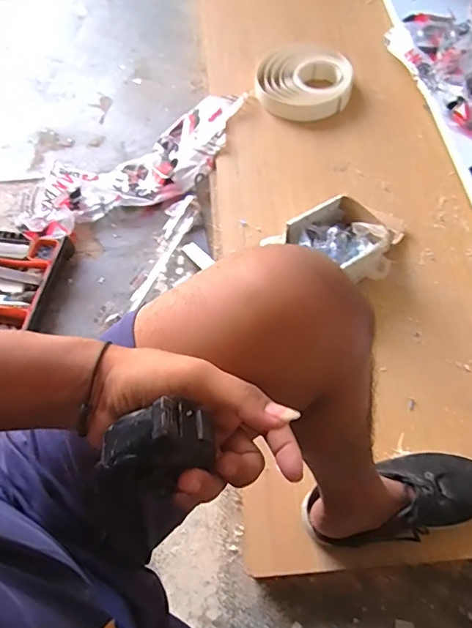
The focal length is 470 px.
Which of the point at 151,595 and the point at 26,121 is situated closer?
the point at 151,595

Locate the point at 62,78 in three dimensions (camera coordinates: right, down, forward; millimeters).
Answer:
(-472, -641, 1285)

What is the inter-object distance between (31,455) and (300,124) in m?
0.912

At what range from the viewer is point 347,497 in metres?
0.568

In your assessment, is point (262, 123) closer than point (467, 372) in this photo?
No

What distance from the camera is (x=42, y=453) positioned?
38.4cm

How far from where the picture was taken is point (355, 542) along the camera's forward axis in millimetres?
621

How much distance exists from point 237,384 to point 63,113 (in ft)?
3.929

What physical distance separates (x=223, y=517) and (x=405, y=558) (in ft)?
0.892

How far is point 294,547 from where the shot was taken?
65.7 cm

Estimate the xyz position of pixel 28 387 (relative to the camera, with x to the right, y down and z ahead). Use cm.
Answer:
(-12.1, 4.3, 27.7)

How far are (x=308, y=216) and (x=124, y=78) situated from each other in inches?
30.46

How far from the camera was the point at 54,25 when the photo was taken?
1.388 m

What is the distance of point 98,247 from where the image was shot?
1.012 meters

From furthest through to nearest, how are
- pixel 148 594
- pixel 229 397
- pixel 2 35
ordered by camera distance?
pixel 2 35 → pixel 148 594 → pixel 229 397

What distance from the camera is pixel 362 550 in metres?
0.639

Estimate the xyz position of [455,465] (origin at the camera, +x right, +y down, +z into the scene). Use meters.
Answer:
(0.310, 0.215, 0.666)

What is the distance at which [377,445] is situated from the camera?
28.21 inches

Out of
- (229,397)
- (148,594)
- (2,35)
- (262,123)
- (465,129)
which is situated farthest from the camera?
(2,35)

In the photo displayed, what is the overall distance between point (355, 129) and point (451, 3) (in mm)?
418

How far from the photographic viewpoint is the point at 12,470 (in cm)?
38.5

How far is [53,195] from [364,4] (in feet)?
3.282

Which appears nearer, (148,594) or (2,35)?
(148,594)
